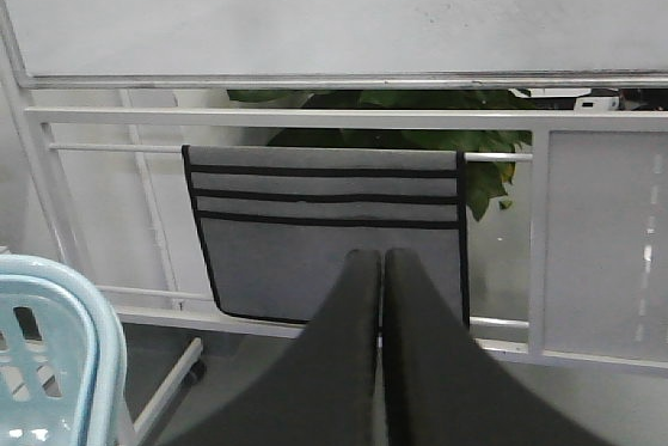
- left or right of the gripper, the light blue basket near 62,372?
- left
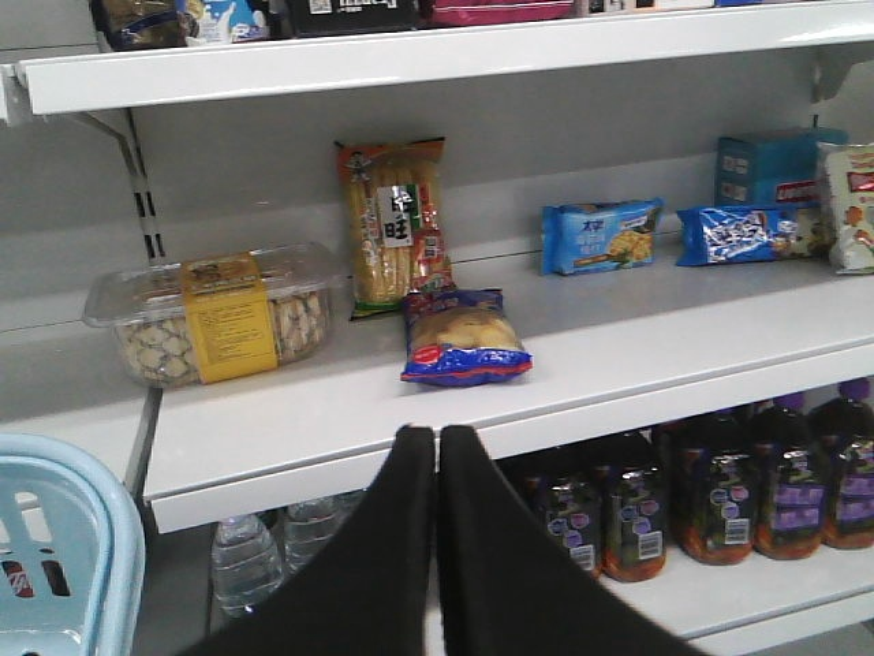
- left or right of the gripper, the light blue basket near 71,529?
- left
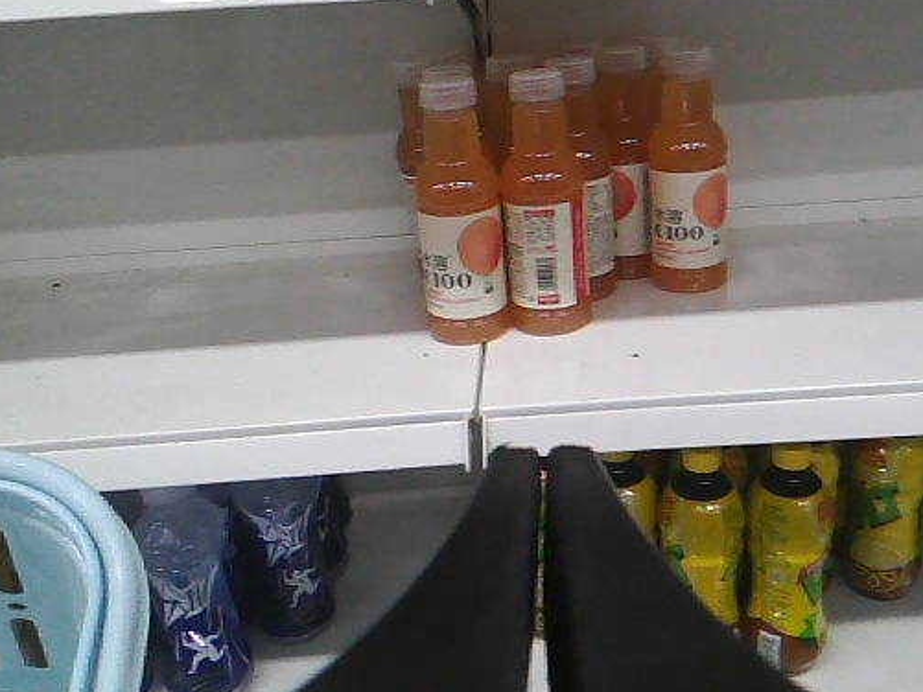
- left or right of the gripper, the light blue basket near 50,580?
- left
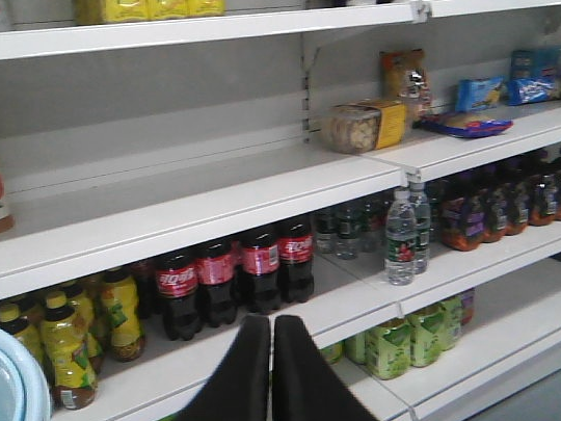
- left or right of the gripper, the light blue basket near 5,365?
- left
